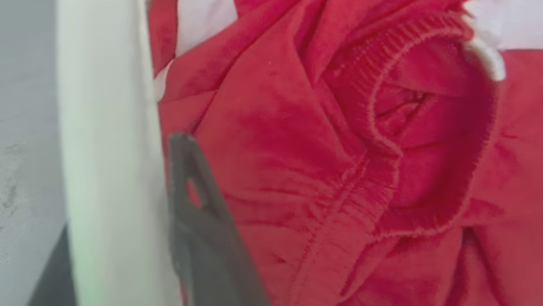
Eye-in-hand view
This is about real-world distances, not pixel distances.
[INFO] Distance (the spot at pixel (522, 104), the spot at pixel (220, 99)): 4.8 inches
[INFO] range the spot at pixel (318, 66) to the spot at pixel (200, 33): 2.2 inches
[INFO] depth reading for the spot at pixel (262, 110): 7.9 inches
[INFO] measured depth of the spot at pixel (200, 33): 8.5 inches
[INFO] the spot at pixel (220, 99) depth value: 8.0 inches
